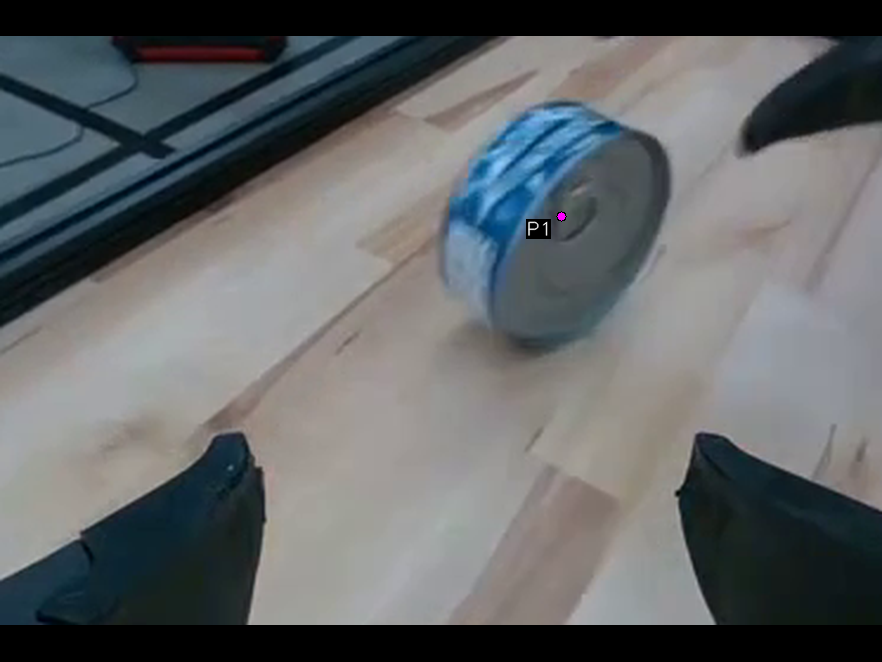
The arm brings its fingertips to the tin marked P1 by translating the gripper 0.04 meters to the right, 0.01 meters up and 0.16 meters forward.
